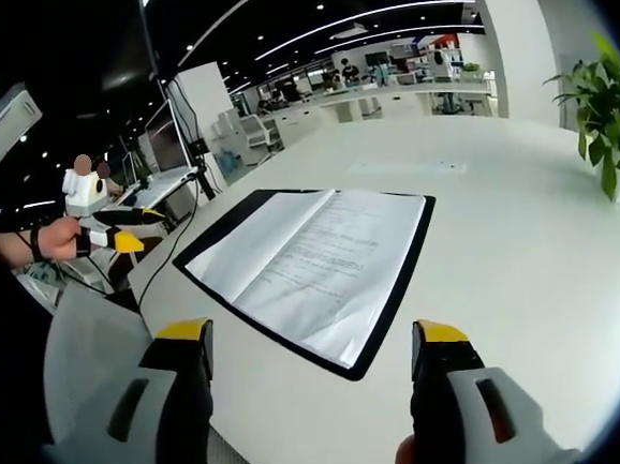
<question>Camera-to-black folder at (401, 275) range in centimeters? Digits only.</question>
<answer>25.1</answer>
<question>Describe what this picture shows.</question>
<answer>An open black folder holding white printed paper lies on a white table in an office, with two yellow-tipped grippers in the foreground and a leafy plant on the right.</answer>
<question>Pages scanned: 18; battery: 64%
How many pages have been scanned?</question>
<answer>18 pages</answer>
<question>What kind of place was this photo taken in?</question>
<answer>An open-plan office</answer>
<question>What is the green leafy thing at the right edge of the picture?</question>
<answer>A plant</answer>
